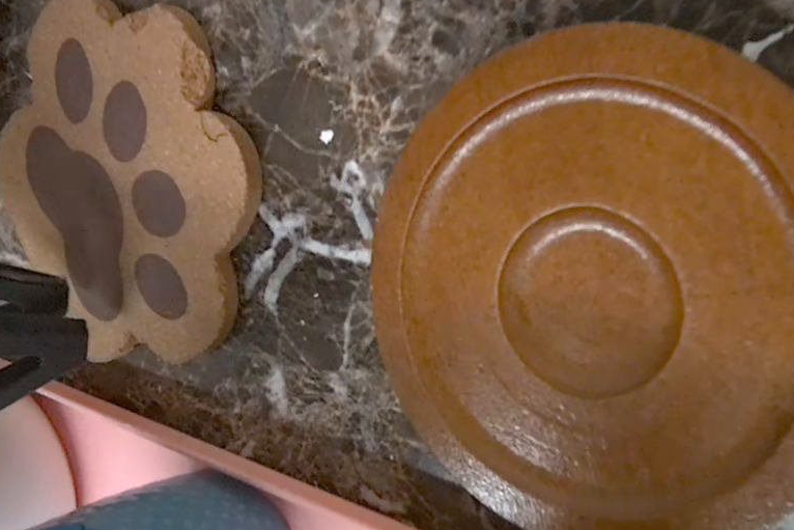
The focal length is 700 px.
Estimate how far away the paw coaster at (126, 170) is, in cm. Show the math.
Real size ≈ 12.5 cm
Edge pixels: (93, 360), (161, 6)
Size in pixels = √((161 − 93)² + (360 − 6)²) = 360 px
Distance from the camera = focal length × real size / size in pixels = 700 × 12.5 / 360 = 24.3 cm
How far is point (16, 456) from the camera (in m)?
0.272
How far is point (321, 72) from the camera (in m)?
0.185
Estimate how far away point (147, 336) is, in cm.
24.3
